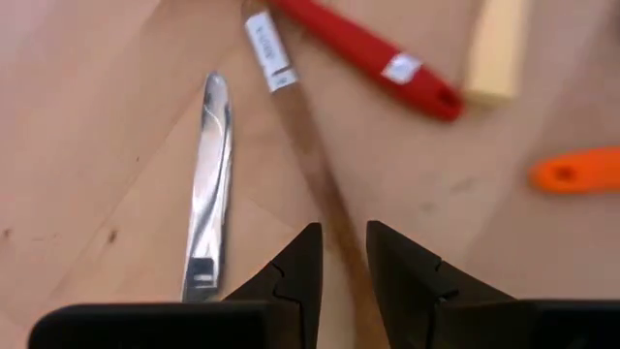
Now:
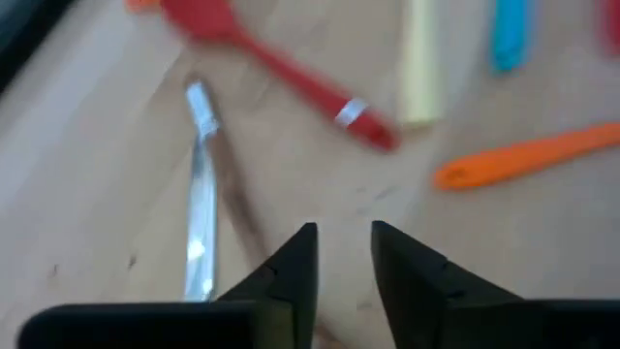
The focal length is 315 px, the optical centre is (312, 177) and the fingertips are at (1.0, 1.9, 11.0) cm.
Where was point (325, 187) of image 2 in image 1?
[383, 169]
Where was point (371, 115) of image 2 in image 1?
[433, 75]
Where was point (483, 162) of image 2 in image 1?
[599, 162]
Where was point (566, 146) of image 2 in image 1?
out of view
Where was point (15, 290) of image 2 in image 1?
out of view
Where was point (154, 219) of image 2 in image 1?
[145, 183]
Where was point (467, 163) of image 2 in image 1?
[576, 160]
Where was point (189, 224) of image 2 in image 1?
[193, 193]
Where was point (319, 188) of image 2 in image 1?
[375, 169]
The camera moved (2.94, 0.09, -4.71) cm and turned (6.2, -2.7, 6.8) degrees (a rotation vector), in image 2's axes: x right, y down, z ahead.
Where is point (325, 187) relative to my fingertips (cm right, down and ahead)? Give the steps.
Match in image 1: (383, 169)
Lens distortion: small
Corrected for the turn = (383, 169) rotated by (-6.2, 2.7, -6.8) degrees = (399, 194)
Parallax in x = 399 - 325 = 74 px
Pixels from centre = 399 - 312 = 87 px
Depth = (focal length * move right - pixels from centre * move ahead) / parallax = (315 * 2.94 - 87 * (-4.71)) / 74 = (926.1 - (-409.77)) / 74 = 1335.87 / 74 = 18.1 cm
Right of the camera = (x - centre x) * depth / focal length = (325 - 312) * 18.1 / 315 = 0.7 cm
Down from the camera = (y - centre y) * depth / focal length = (187 - 177) * 18.1 / 315 = 0.6 cm
From the fingertips = (right, down, depth) - fingertips = (0.7, 0.6, 18.1) - (1.0, 1.9, 11.0) = (-0.3, -1.3, 7.1) cm
Would the fingertips close on that exact spot? no
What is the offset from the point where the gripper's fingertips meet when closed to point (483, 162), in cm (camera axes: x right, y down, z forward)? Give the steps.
Match in image 1: (599, 162)
Lens distortion: small
Corrected for the turn = (599, 162) rotated by (-6.2, 2.7, -6.8) degrees = (624, 160)
Parallax in x = 624 - 483 = 141 px
Pixels from centre = 624 - 312 = 312 px
Depth = (focal length * move right - pixels from centre * move ahead) / parallax = (315 * 2.94 - 312 * (-4.71)) / 141 = (926.1 - (-1469.52)) / 141 = 2395.62 / 141 = 17.0 cm
Right of the camera = (x - centre x) * depth / focal length = (483 - 312) * 17.0 / 315 = 9.2 cm
Down from the camera = (y - centre y) * depth / focal length = (162 - 177) * 17.0 / 315 = -0.8 cm
From the fingertips = (right, down, depth) - fingertips = (9.2, -0.8, 17.0) - (1.0, 1.9, 11.0) = (8.2, -2.7, 6.0) cm
Would the fingertips close on that exact spot? no
